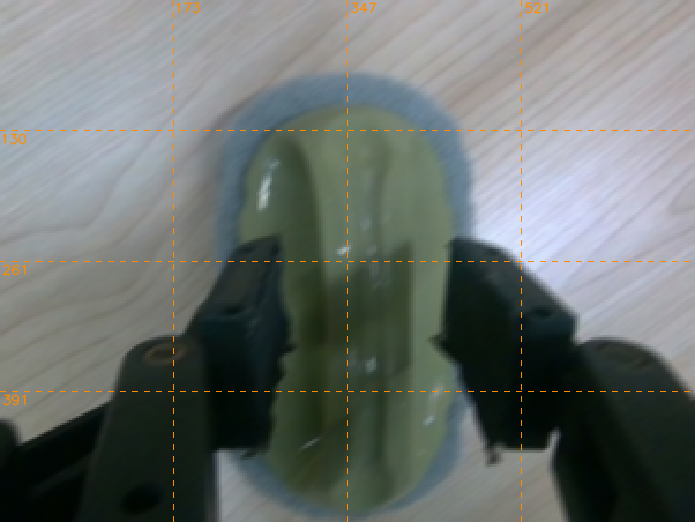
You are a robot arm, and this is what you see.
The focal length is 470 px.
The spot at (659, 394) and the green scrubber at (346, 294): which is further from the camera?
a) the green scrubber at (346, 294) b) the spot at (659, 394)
a
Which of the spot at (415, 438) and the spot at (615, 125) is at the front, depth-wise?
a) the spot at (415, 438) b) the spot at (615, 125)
a
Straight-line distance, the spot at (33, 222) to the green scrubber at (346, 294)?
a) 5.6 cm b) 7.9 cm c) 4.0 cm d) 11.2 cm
d
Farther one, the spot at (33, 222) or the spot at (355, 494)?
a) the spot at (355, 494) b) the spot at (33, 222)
b
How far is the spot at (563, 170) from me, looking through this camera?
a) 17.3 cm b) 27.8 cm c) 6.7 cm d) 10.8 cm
a
